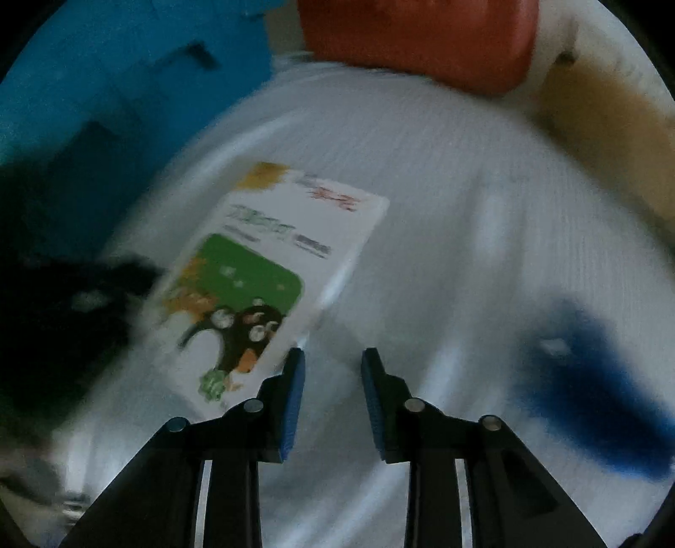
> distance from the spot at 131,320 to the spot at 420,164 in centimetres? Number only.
25.1
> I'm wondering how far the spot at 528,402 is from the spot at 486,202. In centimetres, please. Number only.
12.9
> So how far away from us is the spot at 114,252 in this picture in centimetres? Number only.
18.9
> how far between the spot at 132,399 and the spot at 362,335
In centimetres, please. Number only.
17.3
